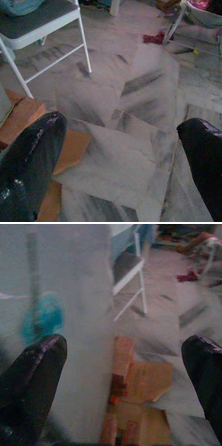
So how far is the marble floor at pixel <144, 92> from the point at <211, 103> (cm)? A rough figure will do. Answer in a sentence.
The distance separating the marble floor at pixel <144, 92> and the point at <211, 103> is roughly 40 cm.
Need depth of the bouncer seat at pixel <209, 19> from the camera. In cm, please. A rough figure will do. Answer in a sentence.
The picture puts the bouncer seat at pixel <209, 19> at a depth of 108 cm.
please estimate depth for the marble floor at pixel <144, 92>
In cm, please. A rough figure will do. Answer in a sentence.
The distance from the camera to the marble floor at pixel <144, 92> is 109 cm.
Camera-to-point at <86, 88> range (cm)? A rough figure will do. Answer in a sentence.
Looking through the camera, the point at <86, 88> is about 105 cm away.
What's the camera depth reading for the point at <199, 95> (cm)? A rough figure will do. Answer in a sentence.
In this image, the depth of the point at <199, 95> is roughly 113 cm.
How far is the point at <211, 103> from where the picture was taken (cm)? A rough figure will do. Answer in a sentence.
Measured from the camera, the point at <211, 103> is 110 cm away.
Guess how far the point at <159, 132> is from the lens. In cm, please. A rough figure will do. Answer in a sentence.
In this image, the depth of the point at <159, 132> is roughly 95 cm.
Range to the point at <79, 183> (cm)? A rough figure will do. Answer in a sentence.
The point at <79, 183> lies at roughly 77 cm from the camera.
